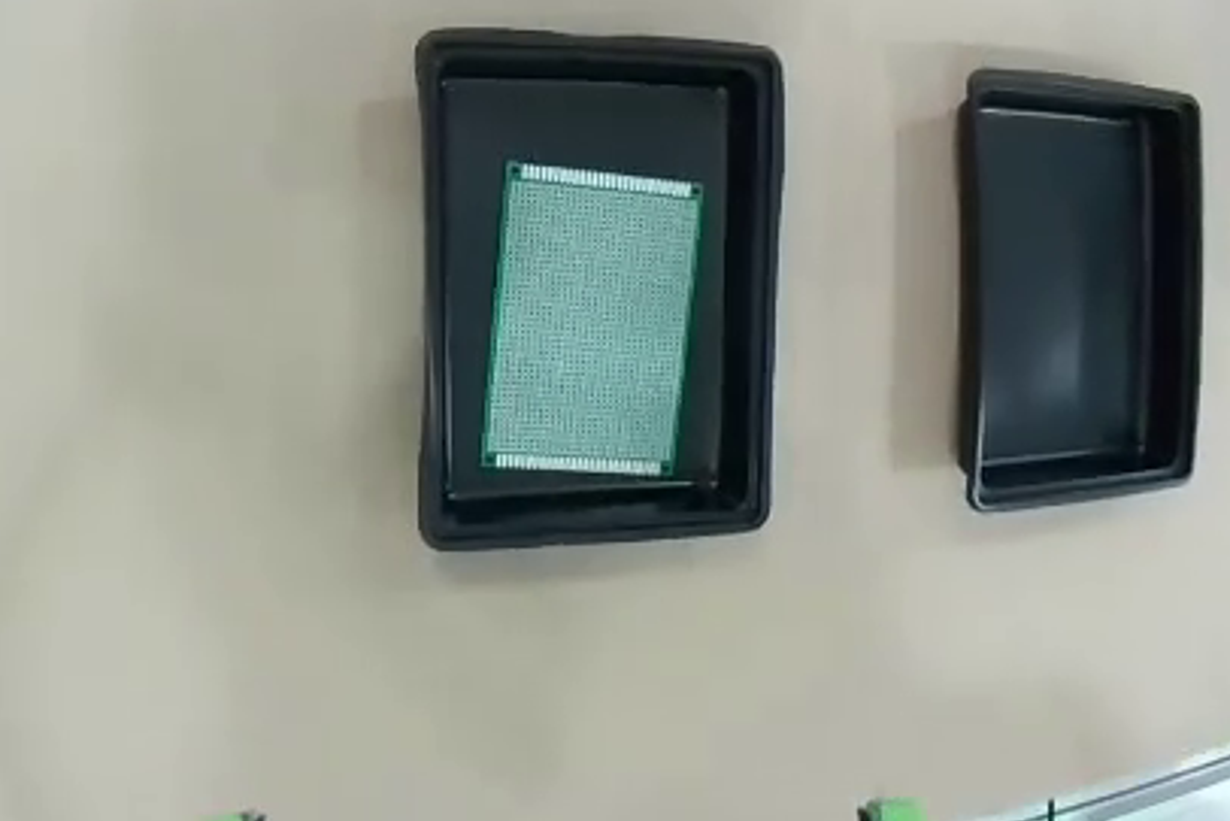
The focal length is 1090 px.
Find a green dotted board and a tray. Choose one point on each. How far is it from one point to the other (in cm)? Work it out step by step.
Green dotted board: pixel (601, 246), depth ≈ 42.2 cm
Tray: pixel (1080, 165), depth ≈ 45.7 cm
Gap across the image ≈ 23.4 cm
Depth gap = 45.7 − 42.2 = 3.5 cm
Straight-line distance = √(gap across the image² + depth gap²) = √(23.4² + 3.5²) = 23.7 cm
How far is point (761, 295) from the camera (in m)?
0.413
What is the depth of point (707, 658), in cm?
47.8
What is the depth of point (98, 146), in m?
0.372
